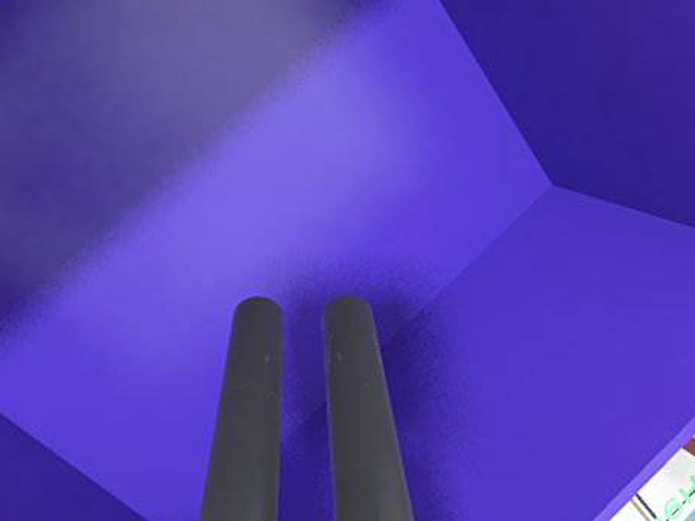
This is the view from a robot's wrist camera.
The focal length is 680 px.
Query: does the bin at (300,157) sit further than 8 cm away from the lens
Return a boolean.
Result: True
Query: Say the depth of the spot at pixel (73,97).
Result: 14.9 cm
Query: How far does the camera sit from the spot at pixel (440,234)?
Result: 19.9 cm
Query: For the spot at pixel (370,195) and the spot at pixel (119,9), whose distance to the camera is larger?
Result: The spot at pixel (370,195)
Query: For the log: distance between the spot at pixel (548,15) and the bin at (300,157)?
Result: 6.8 cm
